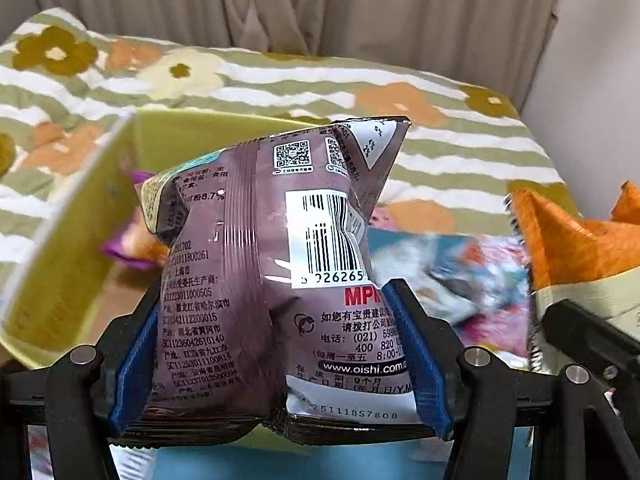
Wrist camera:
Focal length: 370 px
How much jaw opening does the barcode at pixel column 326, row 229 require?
20 millimetres
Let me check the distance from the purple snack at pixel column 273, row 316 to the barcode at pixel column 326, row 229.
26 millimetres
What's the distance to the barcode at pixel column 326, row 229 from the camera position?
94 millimetres
